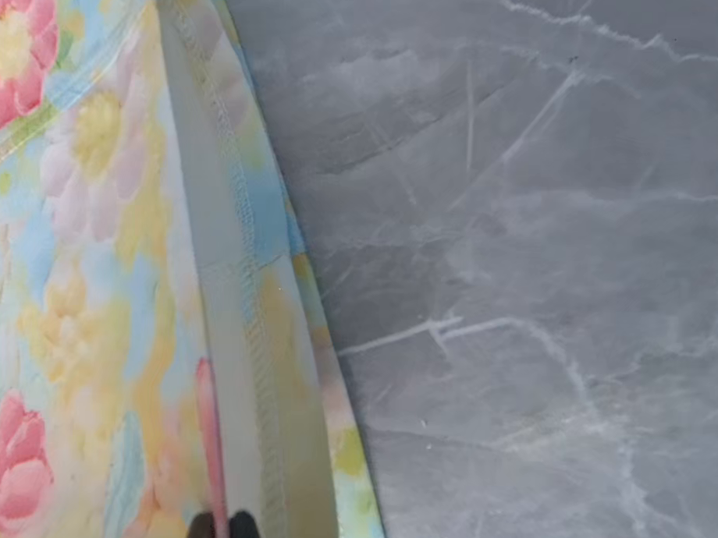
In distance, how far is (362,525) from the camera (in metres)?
0.166

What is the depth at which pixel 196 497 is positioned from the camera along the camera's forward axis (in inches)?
4.41

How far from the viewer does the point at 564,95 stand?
16.7 cm

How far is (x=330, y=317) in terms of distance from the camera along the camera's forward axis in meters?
0.168

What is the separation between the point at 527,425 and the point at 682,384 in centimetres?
3.8

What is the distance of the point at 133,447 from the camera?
0.389 ft

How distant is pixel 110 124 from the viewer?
12.9 cm

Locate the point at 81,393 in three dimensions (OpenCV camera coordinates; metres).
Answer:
(-0.072, 0.031, 0.125)

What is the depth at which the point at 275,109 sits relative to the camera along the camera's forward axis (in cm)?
16.9

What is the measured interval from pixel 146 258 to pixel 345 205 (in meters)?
0.068

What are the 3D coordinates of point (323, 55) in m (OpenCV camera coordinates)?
(-0.013, -0.065, 0.169)

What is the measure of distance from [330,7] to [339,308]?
9.1cm

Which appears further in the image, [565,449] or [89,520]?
[565,449]

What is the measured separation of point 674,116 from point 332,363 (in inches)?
4.41

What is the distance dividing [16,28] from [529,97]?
0.505ft

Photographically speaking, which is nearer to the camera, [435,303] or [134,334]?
[134,334]

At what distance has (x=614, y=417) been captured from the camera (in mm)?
165

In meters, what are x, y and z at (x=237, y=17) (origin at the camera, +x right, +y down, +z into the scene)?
(-0.042, -0.080, 0.170)

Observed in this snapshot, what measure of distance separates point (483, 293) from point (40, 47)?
147 millimetres

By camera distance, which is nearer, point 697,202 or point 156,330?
point 156,330

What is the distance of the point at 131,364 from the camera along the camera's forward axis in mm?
122
